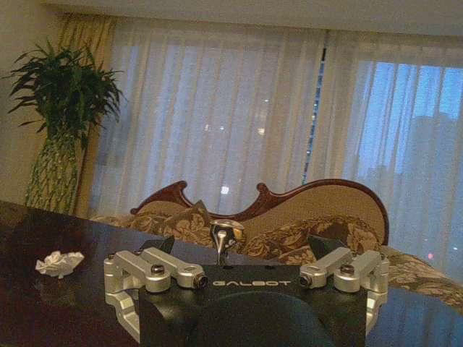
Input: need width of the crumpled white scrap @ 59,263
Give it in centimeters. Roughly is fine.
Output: 3
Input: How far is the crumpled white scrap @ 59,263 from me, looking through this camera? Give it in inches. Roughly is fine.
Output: 14
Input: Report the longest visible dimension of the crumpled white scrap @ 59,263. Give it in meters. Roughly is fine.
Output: 0.05
